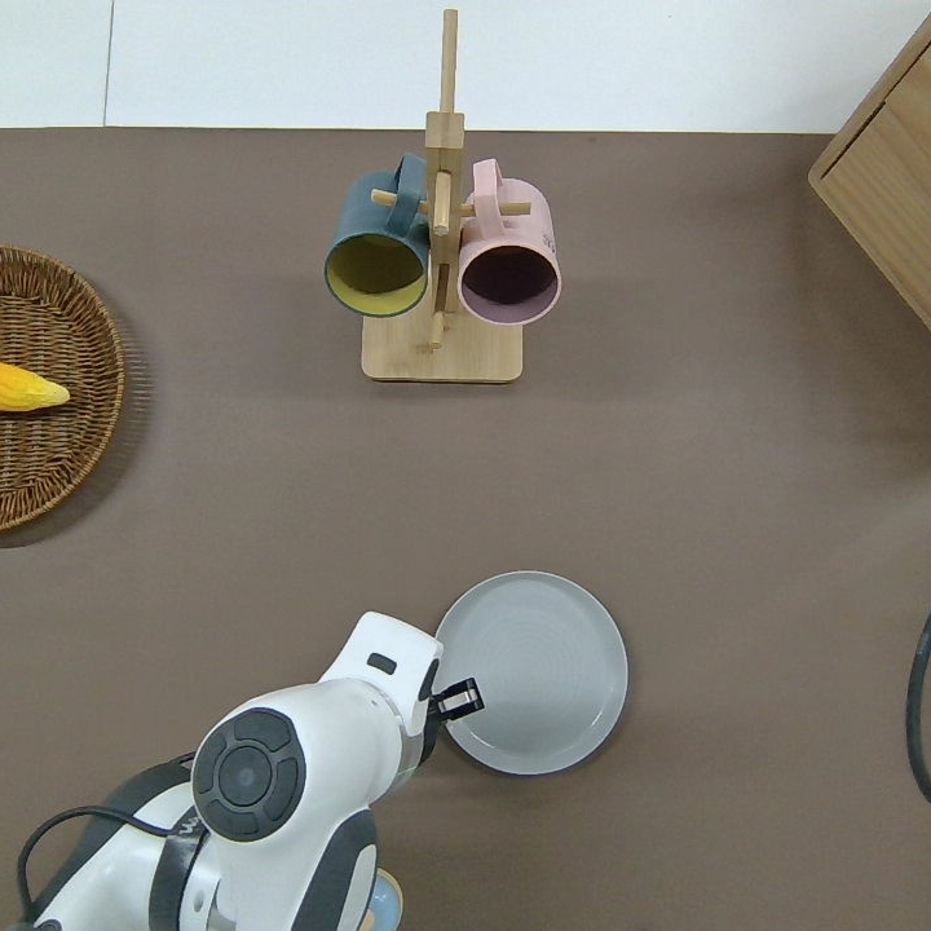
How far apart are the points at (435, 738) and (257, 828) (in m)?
0.23
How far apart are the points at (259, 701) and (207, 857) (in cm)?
10.1
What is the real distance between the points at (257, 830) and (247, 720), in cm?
5.9
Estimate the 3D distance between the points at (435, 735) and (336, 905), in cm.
18.4
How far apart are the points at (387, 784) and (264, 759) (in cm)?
13.1
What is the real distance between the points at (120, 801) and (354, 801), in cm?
15.0
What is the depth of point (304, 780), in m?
0.49
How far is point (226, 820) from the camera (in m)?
0.49
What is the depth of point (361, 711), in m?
0.57
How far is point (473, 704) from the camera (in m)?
0.74
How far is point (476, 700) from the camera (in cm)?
73.7
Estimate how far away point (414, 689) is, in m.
0.63
